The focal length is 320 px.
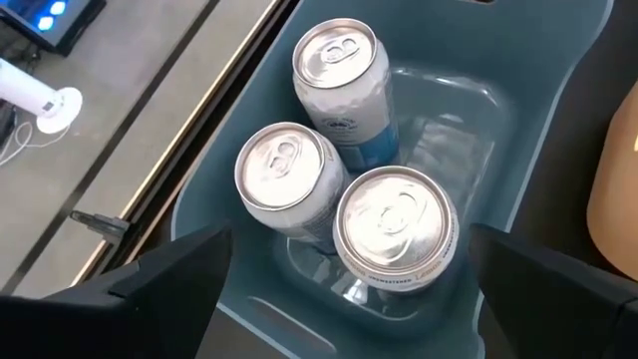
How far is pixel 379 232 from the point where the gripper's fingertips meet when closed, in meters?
0.051

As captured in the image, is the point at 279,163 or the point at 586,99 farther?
the point at 586,99

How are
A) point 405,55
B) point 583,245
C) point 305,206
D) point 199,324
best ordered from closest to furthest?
point 199,324 → point 305,206 → point 583,245 → point 405,55

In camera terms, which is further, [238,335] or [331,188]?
[238,335]

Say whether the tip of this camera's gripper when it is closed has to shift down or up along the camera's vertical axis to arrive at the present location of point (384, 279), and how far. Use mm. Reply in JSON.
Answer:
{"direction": "down", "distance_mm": 27}

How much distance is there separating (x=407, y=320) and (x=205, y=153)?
7.62 inches

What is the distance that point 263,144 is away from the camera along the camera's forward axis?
19.3 cm

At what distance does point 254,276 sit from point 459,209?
17.2 centimetres

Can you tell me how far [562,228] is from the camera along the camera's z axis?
245 mm

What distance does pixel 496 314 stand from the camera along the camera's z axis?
0.092m

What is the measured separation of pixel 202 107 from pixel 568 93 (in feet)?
1.184

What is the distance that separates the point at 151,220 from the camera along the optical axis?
34.6 centimetres

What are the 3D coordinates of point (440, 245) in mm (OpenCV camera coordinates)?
(55, 29, 150)

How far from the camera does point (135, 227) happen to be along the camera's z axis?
13.21 inches

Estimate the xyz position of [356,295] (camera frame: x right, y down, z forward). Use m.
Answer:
(0.028, 0.093, 0.265)

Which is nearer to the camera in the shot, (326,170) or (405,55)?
(326,170)

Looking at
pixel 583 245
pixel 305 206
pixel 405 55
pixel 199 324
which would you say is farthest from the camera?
pixel 405 55

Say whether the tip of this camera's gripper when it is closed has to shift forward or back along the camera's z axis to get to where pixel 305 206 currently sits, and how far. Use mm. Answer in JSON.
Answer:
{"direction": "forward", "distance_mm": 67}

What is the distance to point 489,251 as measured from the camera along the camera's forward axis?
9.5cm

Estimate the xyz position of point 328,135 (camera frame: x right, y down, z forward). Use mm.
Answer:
(5, -35, 236)

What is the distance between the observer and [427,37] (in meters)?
0.285

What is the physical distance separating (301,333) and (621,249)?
8.43 inches

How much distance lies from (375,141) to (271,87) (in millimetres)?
87

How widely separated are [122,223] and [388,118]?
0.930 feet

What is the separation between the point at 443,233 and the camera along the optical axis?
0.152m

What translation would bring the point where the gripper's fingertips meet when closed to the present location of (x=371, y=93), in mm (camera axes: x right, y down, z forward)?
(20, -74, 88)

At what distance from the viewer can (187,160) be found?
36.1 centimetres
